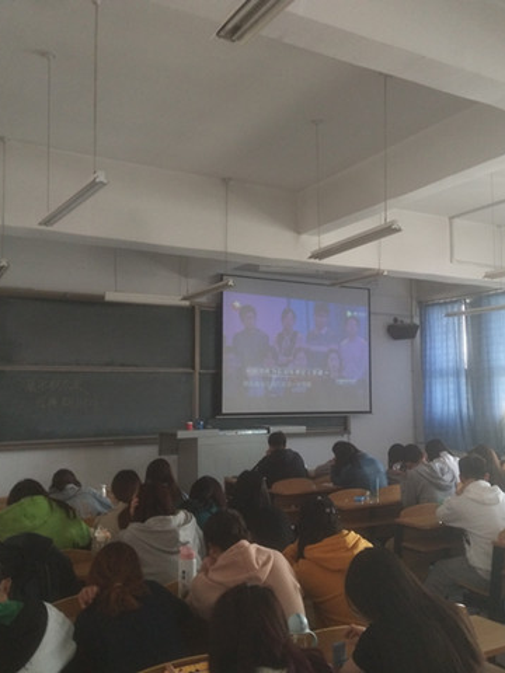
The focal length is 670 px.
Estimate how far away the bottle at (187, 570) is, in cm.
310.9
